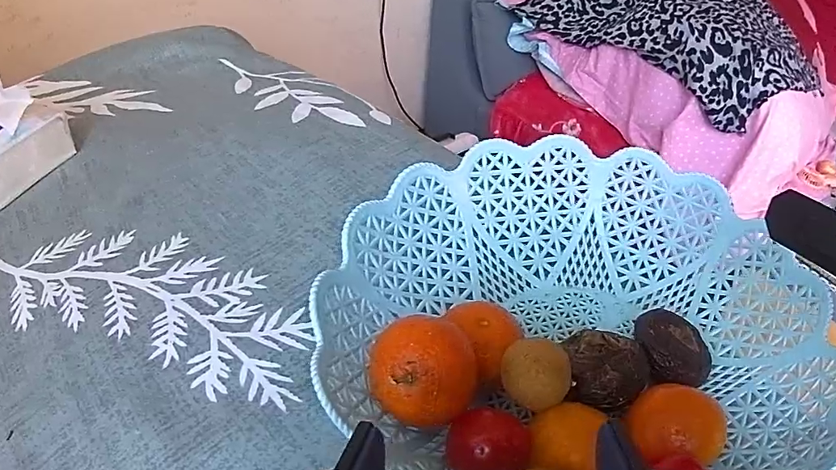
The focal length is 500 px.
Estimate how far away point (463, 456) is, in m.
0.160
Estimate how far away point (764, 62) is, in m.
0.947
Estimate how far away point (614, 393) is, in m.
0.180
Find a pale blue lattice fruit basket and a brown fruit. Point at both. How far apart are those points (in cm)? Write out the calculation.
Pale blue lattice fruit basket: at (551, 232), depth ≈ 25.9 cm
Brown fruit: at (537, 367), depth ≈ 17.0 cm
Gap across the image ≈ 6.2 cm
Depth gap = 25.9 - 17.0 = 8.9 cm
Distance = sqrt(gap across the image^2 + depth gap^2) = sqrt(6.2^2 + 8.9^2) = 10.8 cm
